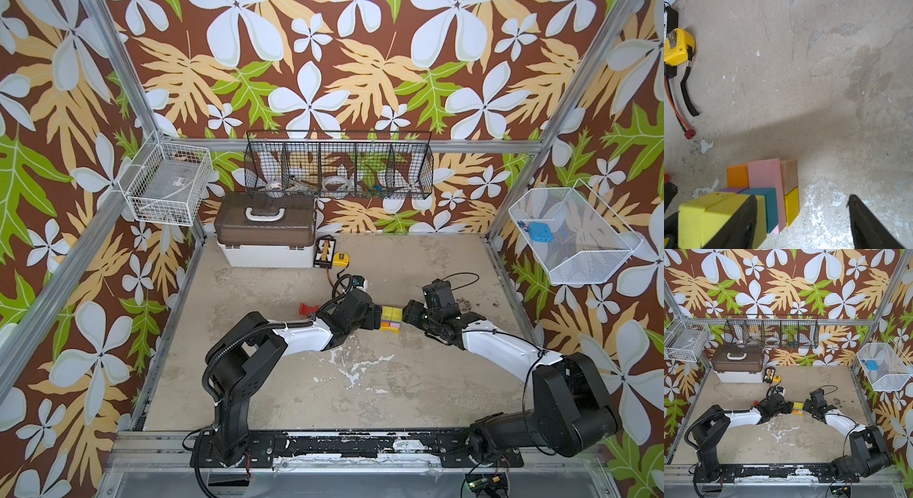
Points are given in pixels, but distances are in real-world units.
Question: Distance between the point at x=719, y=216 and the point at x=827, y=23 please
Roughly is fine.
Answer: Around 21cm

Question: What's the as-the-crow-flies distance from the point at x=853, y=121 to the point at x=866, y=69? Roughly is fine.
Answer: Around 5cm

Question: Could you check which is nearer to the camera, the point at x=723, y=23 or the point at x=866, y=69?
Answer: The point at x=866, y=69

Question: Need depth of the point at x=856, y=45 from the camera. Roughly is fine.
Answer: Around 15cm

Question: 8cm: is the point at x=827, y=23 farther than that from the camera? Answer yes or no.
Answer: Yes

